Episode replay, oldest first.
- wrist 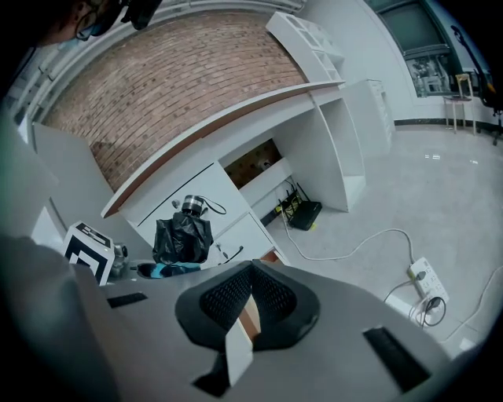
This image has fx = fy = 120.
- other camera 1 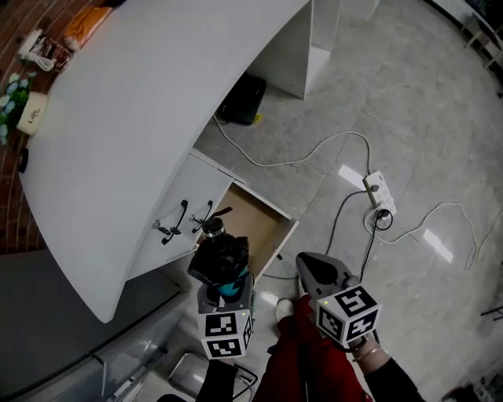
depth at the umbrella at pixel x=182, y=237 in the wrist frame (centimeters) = 16.2
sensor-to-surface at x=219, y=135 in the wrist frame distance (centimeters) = 31.0
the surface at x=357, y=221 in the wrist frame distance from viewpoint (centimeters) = 55.2
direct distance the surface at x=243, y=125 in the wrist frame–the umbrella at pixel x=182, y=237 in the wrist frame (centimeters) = 34.3
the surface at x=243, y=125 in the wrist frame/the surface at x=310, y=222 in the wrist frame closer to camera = surface at x=243, y=125 in the wrist frame
